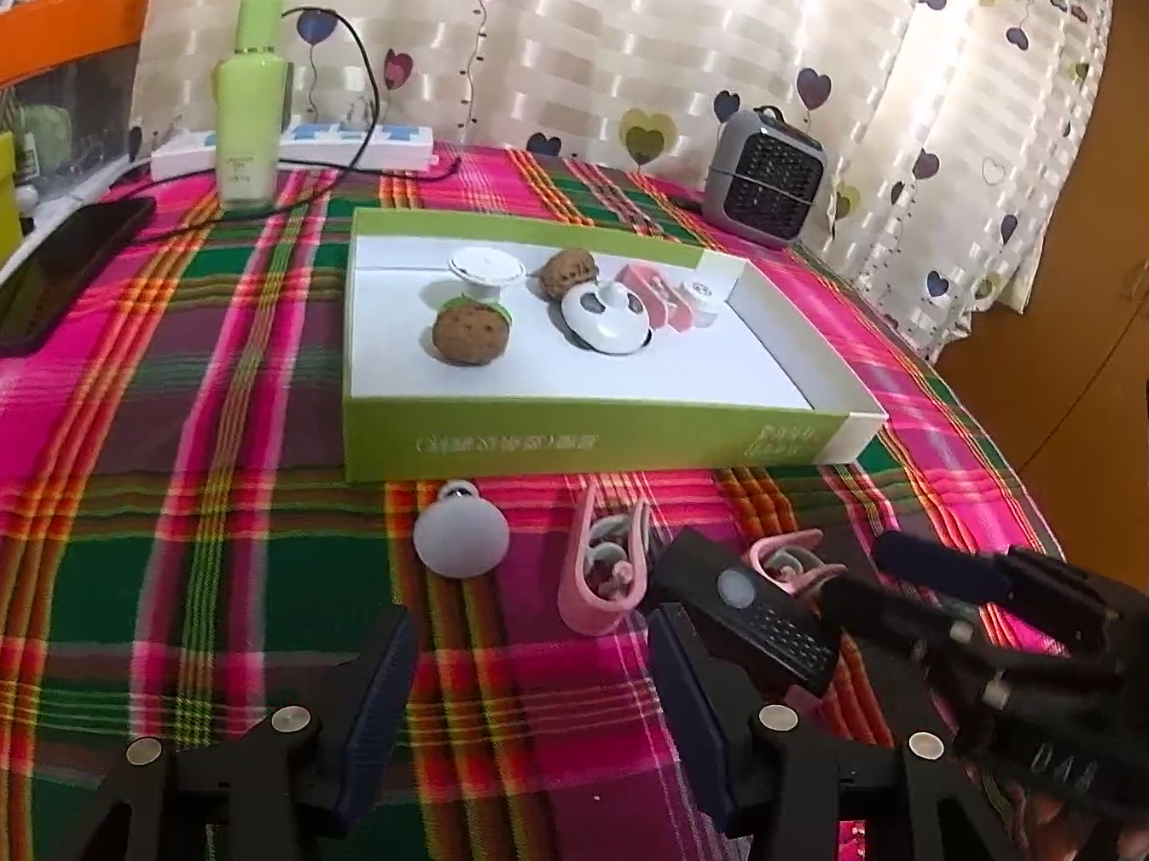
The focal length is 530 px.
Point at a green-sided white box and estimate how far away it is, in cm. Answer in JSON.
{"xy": [752, 390], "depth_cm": 25.4}
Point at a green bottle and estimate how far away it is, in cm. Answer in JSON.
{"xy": [250, 81], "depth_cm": 21.4}
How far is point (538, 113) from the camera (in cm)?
47.5
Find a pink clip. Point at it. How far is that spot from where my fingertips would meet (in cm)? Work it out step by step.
Where the fingertips would meet: at (531, 619), depth ≈ 13.1 cm
Pink clip: at (591, 612), depth ≈ 13.6 cm
Ahead = object depth - fingertip depth = 13.6 - 13.1 = 0.5 cm
Right of the fingertips ≈ 1.6 cm
Down from the fingertips ≈ 0.0 cm
Distance = √(ahead² + right² + down²) = √(0.5² + 1.6² + 0.0²) = 1.7 cm
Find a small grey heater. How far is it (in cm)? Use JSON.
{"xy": [767, 166], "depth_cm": 39.5}
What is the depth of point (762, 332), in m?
0.29
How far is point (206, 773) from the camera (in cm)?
6.1
